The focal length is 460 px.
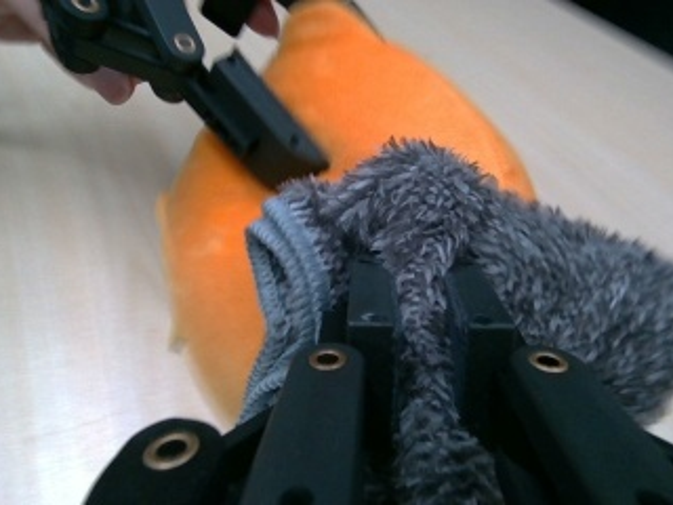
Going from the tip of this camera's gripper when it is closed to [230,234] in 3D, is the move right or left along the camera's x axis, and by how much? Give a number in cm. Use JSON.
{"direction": "left", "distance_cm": 4.3}

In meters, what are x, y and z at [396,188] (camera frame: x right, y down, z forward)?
(0.013, -0.014, 0.098)

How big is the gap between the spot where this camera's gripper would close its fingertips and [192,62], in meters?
0.07

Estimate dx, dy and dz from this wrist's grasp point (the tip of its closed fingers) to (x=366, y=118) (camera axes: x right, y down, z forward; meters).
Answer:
(-0.007, -0.045, 0.019)

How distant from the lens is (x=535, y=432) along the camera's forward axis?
0.06 m

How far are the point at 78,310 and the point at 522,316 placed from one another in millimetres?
187

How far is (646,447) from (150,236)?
8.92 inches

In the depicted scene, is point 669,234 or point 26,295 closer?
point 26,295

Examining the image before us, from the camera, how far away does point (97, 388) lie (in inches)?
7.14

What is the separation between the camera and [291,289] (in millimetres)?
95

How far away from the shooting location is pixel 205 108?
10.6 cm

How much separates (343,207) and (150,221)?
0.17 m

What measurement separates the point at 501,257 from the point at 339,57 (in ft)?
0.30

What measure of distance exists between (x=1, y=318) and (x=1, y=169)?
10.3 centimetres

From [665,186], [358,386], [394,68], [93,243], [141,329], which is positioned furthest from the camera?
[665,186]

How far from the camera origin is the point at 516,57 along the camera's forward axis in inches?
16.44

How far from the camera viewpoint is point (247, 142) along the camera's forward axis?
0.344ft

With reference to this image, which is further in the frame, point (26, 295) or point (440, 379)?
point (26, 295)

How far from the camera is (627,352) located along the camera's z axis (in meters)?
0.09

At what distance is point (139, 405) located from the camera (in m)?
0.18

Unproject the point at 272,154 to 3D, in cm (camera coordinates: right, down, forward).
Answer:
(-1.5, -2.4, 11.3)

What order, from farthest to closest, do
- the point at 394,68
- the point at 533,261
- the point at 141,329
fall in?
the point at 141,329
the point at 394,68
the point at 533,261

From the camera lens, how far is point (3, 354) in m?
0.19

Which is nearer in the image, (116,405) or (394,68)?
(394,68)

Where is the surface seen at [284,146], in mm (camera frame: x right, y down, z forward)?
(-12, -25, 107)

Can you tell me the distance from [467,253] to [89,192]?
8.89 inches

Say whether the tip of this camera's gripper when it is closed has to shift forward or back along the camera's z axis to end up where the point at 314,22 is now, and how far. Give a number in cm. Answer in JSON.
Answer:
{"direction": "forward", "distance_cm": 4.9}
